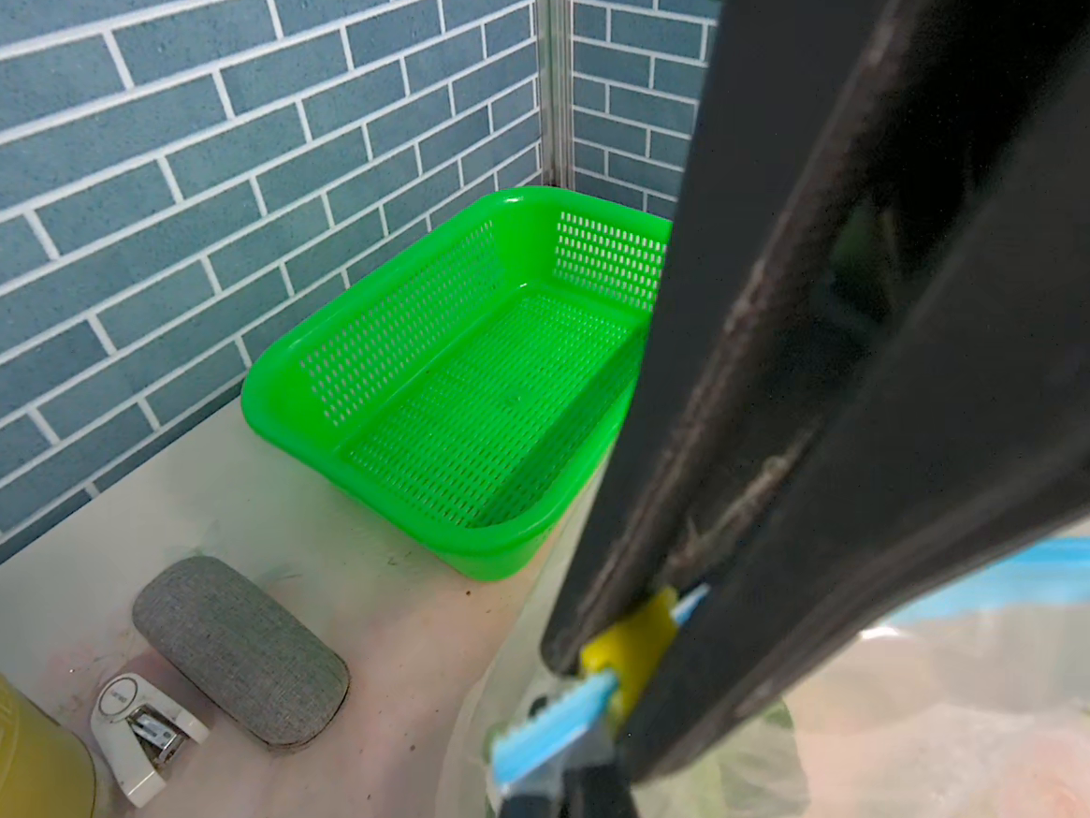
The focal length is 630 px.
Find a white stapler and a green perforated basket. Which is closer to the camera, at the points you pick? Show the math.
White stapler: at (139, 721), depth ≈ 36.3 cm
Green perforated basket: at (445, 393), depth ≈ 57.3 cm
Comparison: 36.3 < 57.3
Closer: white stapler
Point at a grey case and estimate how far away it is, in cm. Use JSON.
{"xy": [245, 650], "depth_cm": 37.6}
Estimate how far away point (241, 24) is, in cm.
48.6
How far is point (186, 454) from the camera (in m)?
0.53
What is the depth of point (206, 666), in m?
0.37
